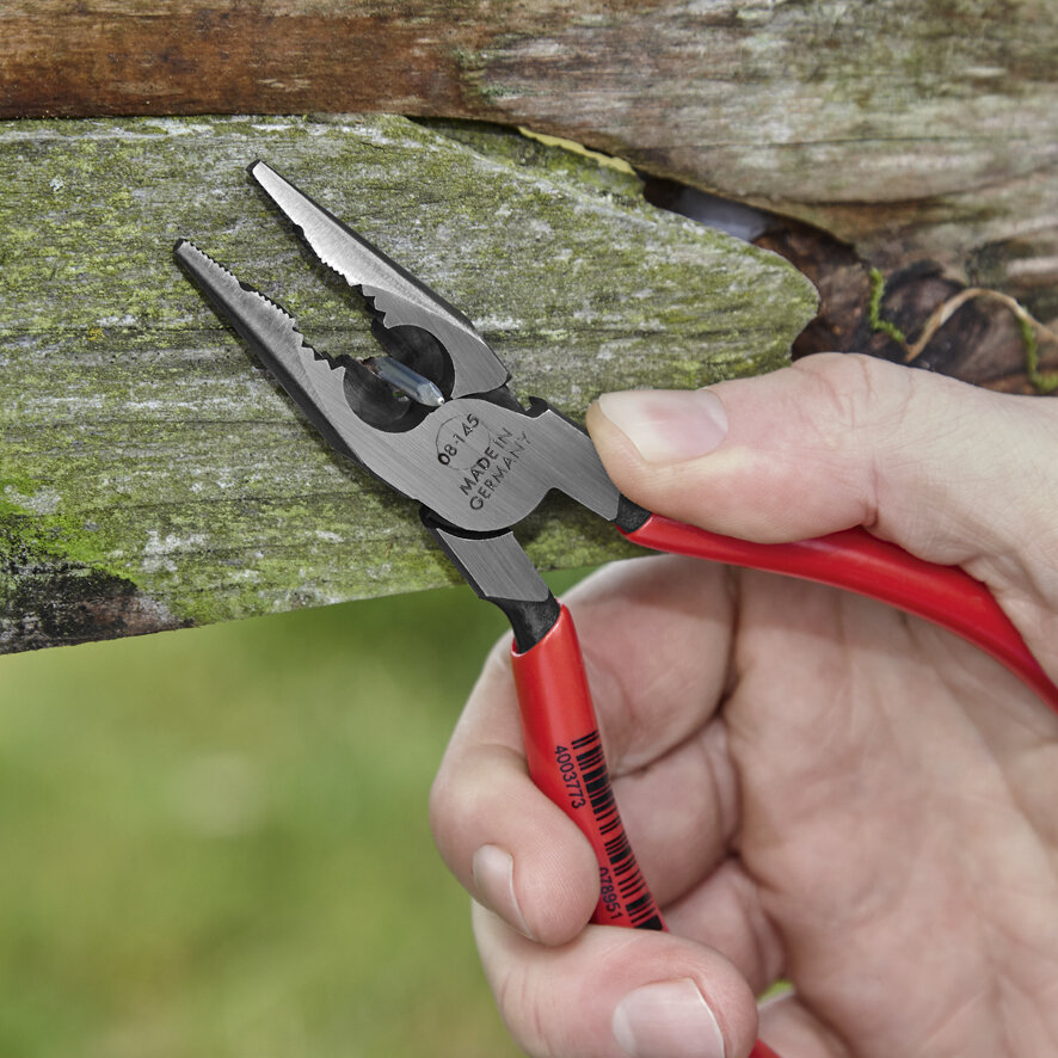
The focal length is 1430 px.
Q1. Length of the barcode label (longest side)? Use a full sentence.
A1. The longest side of the barcode label is approximately 2.7 centimetres.

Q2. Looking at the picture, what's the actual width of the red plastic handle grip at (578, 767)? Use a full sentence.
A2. The estimated width of the red plastic handle grip at (578, 767) is 1.0 centimetres.

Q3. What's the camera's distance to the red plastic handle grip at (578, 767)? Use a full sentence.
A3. Relative to the camera, the red plastic handle grip at (578, 767) sits at a depth of 19.3 centimetres.

